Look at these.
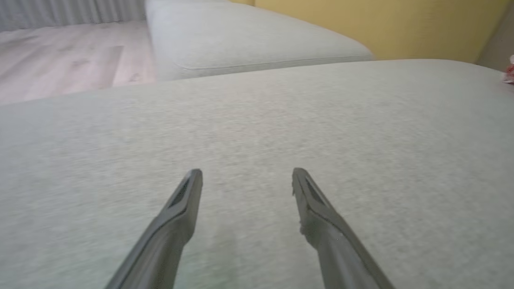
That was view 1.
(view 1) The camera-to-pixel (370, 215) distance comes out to 12.0 centimetres.
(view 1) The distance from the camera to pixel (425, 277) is 9.7 centimetres.
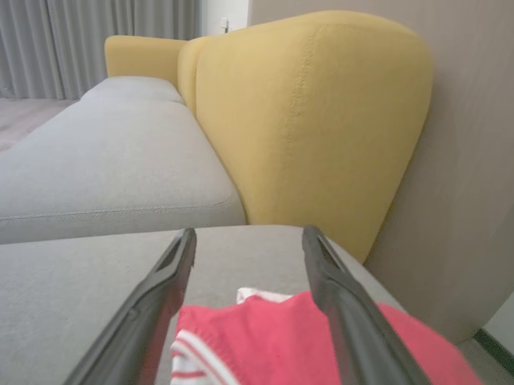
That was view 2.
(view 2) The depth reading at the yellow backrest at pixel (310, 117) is 43.7 centimetres.
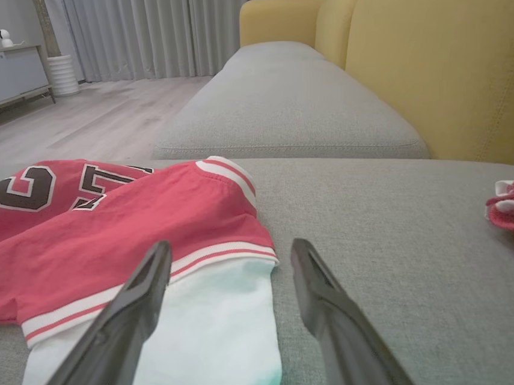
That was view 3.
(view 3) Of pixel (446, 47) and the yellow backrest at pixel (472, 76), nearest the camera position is the yellow backrest at pixel (472, 76).
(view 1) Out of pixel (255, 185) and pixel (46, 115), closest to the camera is pixel (255, 185).
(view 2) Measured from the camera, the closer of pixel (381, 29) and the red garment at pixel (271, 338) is the red garment at pixel (271, 338).
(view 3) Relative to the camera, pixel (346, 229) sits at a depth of 24.7 centimetres.
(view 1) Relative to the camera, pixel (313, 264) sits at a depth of 9.8 centimetres.
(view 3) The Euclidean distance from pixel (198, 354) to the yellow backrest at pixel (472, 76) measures 58.6 centimetres.
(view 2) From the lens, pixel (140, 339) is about 6.0 centimetres away.
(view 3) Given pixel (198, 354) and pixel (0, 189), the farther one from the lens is pixel (0, 189).
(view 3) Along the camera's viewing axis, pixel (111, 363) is 6.0 centimetres out.
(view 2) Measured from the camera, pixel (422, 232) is 55.4 centimetres away.
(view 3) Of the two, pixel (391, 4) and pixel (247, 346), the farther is pixel (391, 4).
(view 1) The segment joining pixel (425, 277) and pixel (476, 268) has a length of 2.9 centimetres.
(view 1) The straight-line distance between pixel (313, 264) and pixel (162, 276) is 6.5 centimetres.
